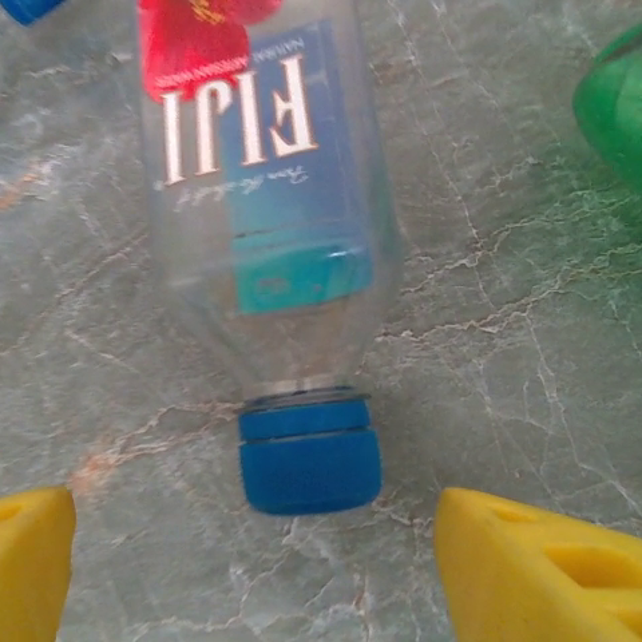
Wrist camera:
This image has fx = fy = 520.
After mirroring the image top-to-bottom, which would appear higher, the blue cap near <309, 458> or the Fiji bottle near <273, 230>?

the blue cap

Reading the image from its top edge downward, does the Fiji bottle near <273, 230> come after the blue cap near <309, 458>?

no

